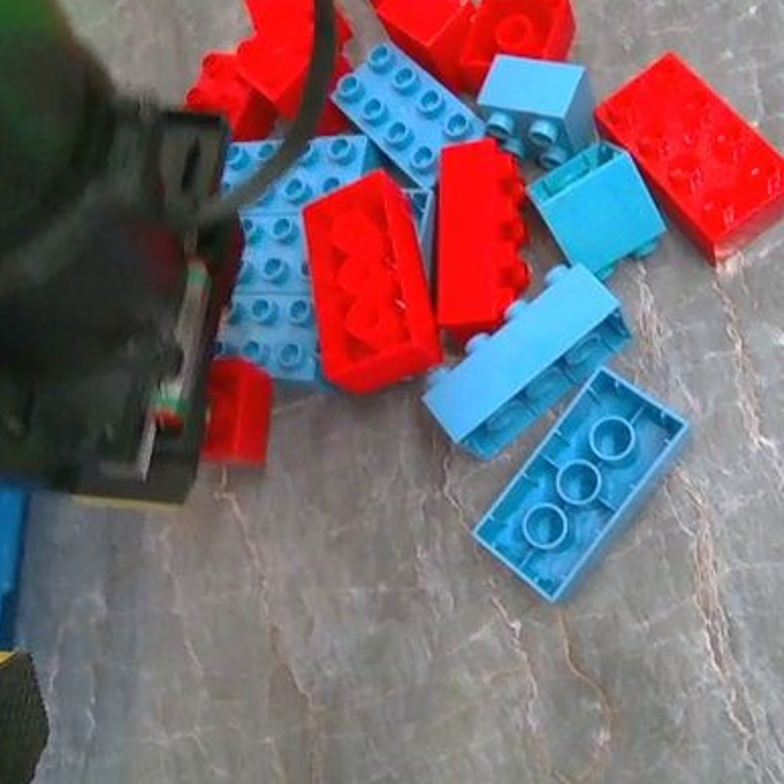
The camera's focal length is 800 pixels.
(1) Which sideways error, left or right from the camera's view, does the red studded plastic brick at column 722, row 183 have when the gripper is the reference?
Solution: right
(2) If the robot grabbed at the view's centre and missed the red studded plastic brick at column 722, row 183, on which side of the red studded plastic brick at column 722, row 183 did that attempt land, right or left?
Solution: left
(3) Sweeping your gaze down the frame from its upper edge, which would you notice first, the red lego at column 519, row 21 or the red studs-up brick at column 483, row 274?
Solution: the red lego
